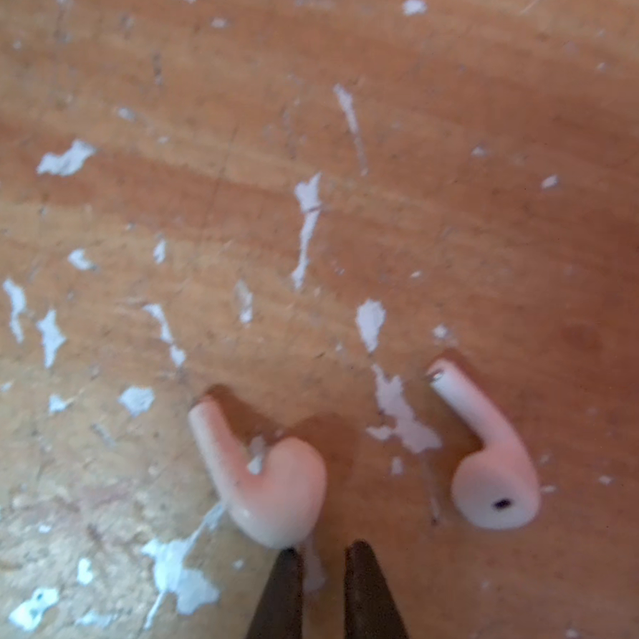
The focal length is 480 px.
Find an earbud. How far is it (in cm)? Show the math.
Position in the image: (273, 503)
Endpoints: (200, 454), (320, 510)
Apparent span = √((320 − 200)² + (510 − 454)²) = 132 px
True span ≈ 2.6 cm
Depth = focal length × true span ÷ apparent span = 480 × 2.6 ÷ 132 = 9.5 cm
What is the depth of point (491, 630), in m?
0.102
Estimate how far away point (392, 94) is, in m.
0.107
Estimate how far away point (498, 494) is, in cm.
9.2
